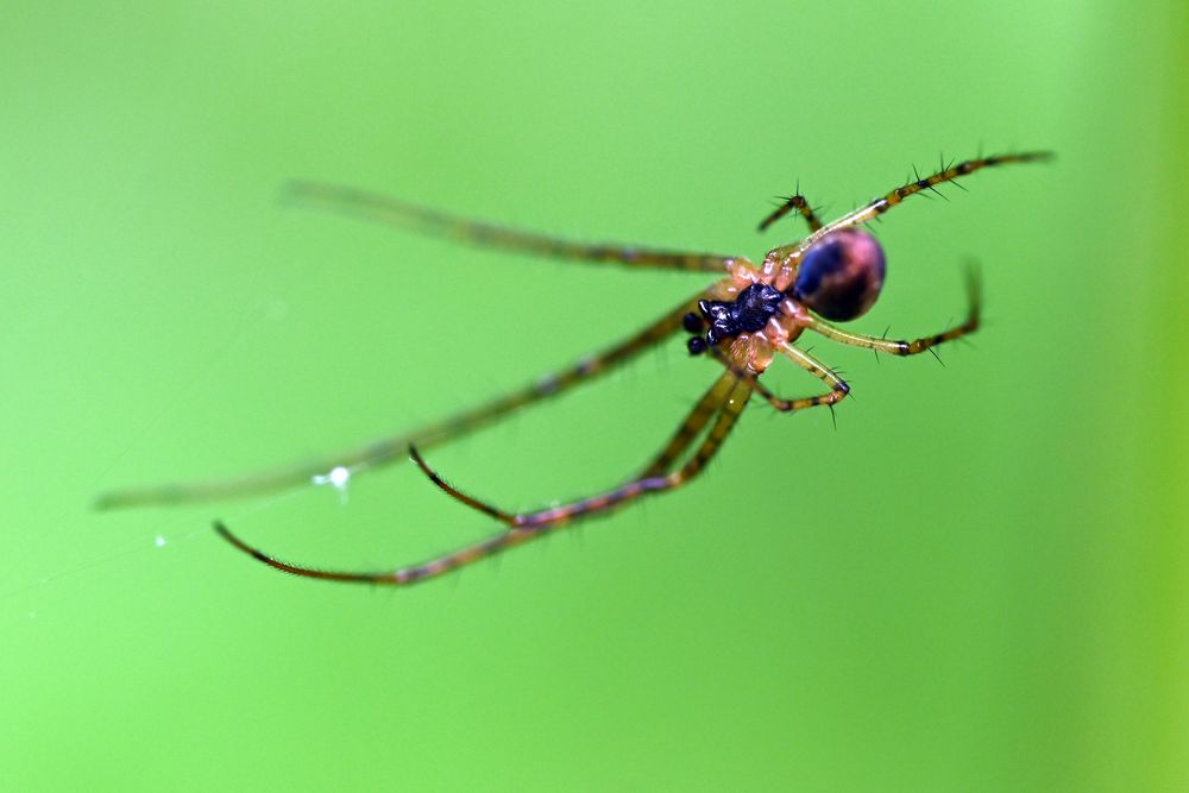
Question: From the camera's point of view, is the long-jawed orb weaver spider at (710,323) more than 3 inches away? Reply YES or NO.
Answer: NO.

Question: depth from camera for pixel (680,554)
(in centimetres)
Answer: Somewhere near 7.1 centimetres.

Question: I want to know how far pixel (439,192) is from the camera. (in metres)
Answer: It's 0.073 metres away.

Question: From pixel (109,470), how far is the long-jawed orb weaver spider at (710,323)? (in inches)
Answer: Best guess: 1.0 inches.

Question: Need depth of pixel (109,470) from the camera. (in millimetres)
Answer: Approximately 65 millimetres.

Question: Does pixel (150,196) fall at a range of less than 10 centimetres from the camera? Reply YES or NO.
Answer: YES.

